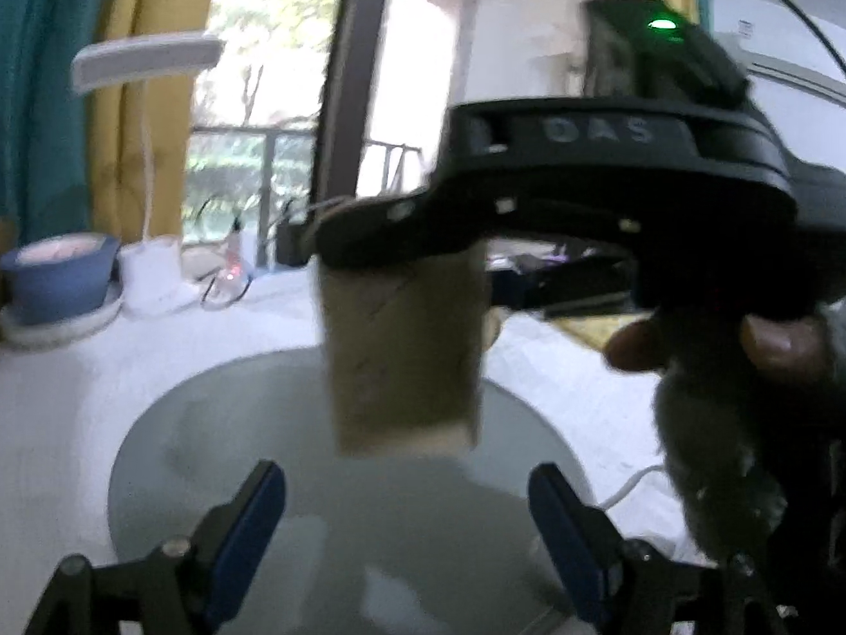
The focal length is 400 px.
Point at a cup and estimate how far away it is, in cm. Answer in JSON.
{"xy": [404, 350], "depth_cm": 12.4}
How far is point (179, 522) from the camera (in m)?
0.169
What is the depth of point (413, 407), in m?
0.129
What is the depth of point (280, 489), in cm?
11.2
